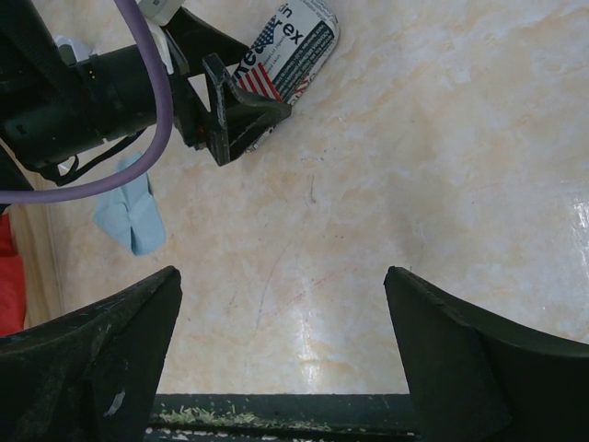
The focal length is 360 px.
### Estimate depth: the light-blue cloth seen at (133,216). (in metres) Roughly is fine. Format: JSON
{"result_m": 0.47}

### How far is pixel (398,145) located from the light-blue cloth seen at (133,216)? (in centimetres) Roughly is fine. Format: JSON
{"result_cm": 35}

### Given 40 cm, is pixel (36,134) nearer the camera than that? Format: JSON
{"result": true}

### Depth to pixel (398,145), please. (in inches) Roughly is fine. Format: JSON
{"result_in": 12}

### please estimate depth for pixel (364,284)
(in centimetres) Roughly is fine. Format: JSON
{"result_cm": 32}

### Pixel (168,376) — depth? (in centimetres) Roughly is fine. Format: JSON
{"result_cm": 44}

